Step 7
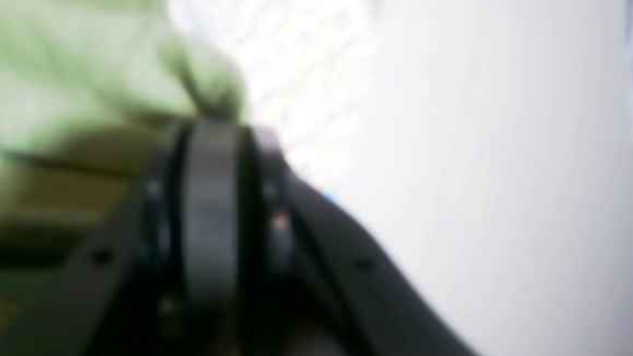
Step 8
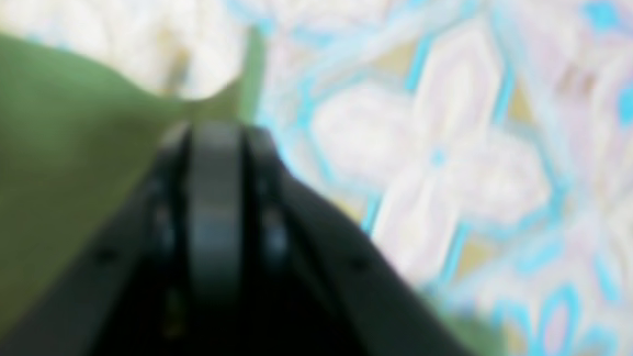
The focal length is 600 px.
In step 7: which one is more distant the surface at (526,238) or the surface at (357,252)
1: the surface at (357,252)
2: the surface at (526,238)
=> 2
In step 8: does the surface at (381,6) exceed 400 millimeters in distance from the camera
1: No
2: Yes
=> 1
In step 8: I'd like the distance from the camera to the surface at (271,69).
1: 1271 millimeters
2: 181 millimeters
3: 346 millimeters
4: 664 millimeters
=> 2
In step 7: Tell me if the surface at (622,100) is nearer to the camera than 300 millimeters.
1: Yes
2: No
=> 2
